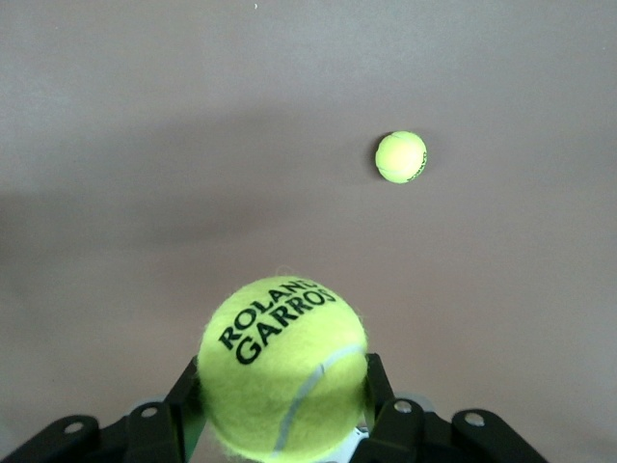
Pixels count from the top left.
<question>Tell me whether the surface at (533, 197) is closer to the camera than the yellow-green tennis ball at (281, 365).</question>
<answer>No.</answer>
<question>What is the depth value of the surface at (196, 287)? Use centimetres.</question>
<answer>About 60.5cm.</answer>
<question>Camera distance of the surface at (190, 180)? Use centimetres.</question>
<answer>53.6cm.</answer>
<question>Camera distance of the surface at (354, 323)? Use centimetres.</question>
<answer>14.1cm.</answer>
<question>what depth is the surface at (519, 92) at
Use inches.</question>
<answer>Estimated at 19.8in.</answer>
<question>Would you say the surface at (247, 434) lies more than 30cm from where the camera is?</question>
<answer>No.</answer>
